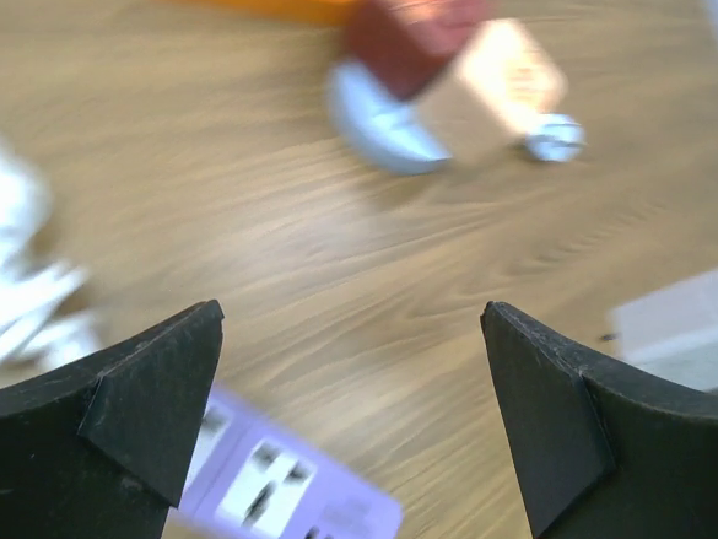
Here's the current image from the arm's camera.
Prompt: For alignment with the purple power strip at pixel (260, 488), would you move the gripper left or right?
Response: I'd say left.

